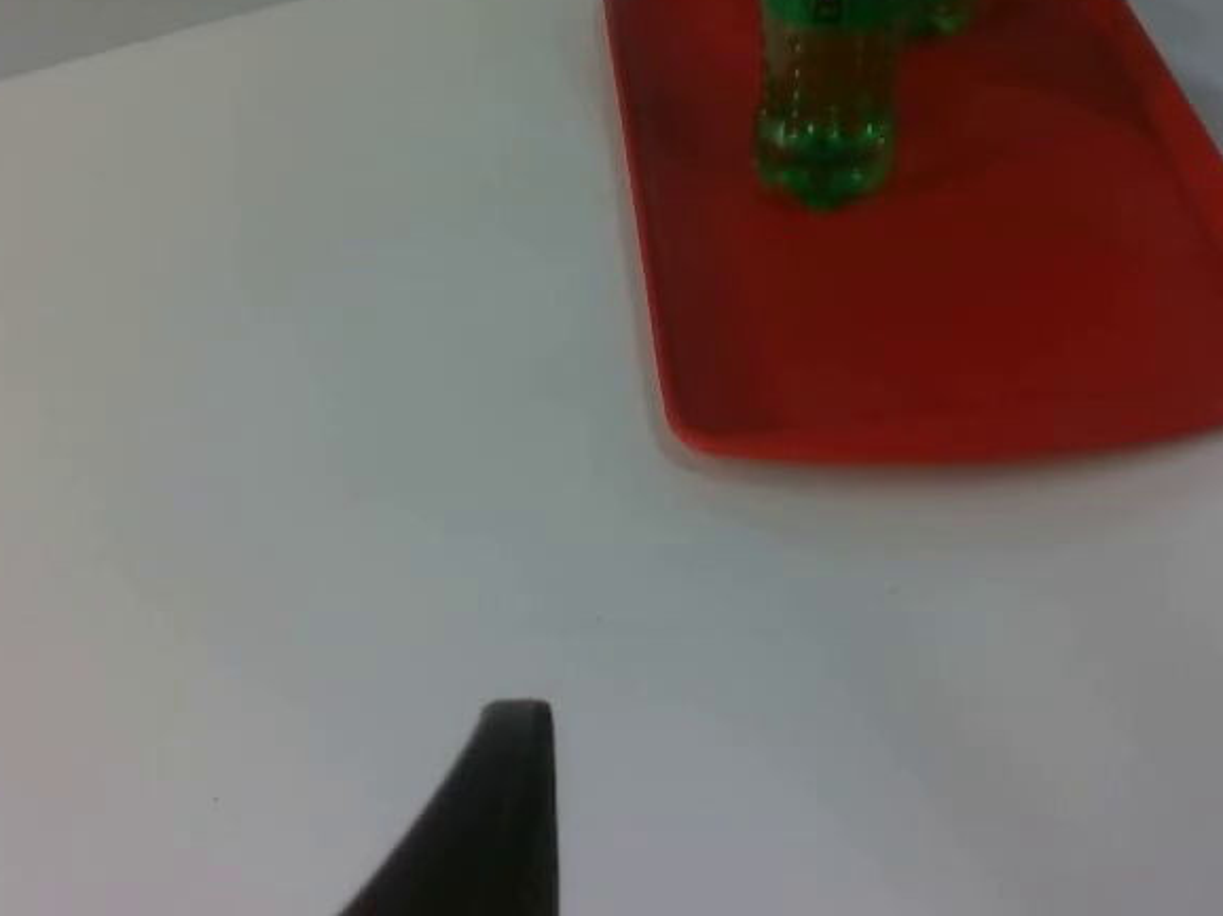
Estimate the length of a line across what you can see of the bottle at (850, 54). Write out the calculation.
Real size: about 5.4 cm
Endpoints: (765, 51), (898, 56)
Apparent size = sqrt((898 - 765)^2 + (56 - 51)^2) = 133 px
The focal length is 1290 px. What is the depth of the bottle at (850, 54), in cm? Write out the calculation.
Depth = focal length * real size / apparent size = 1290 * 5.4 / 133 = 52.4 cm
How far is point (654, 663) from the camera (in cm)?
44.3
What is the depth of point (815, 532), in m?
0.474
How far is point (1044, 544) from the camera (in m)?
0.465
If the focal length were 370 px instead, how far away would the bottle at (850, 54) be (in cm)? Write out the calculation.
Depth = focal length * real size / apparent size = 370 * 5.4 / 133 = 15.0 cm
